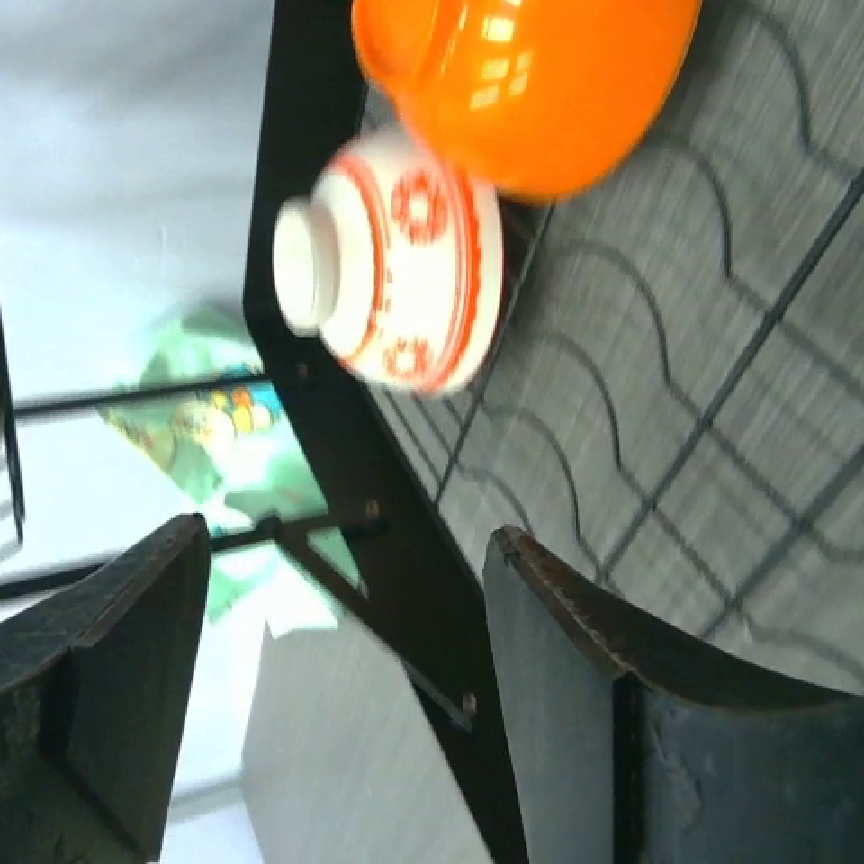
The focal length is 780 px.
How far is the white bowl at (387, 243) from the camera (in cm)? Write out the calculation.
Physical span ≈ 9.2 cm
Edge pixels: (291, 200), (495, 325)
Apparent span = √((495 − 291)² + (325 − 200)²) = 239 px
Distance = focal length × physical span ÷ apparent span = 780 × 9.2 ÷ 239 = 30.0 cm
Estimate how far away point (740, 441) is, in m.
0.204
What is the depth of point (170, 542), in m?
0.126
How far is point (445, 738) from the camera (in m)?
0.280
